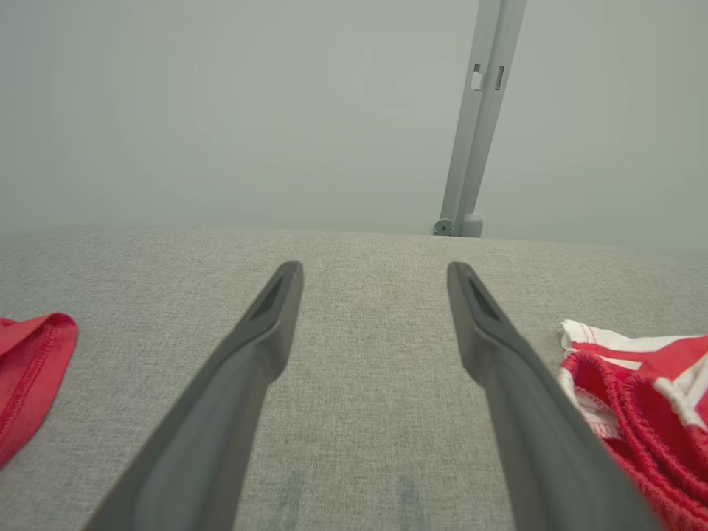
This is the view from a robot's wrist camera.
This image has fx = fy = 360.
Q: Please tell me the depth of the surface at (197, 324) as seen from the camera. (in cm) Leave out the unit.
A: 23.5
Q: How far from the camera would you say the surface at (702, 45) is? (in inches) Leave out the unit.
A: 19.8
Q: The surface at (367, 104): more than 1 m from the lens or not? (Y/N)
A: N
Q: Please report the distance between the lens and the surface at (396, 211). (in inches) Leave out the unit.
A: 26.0
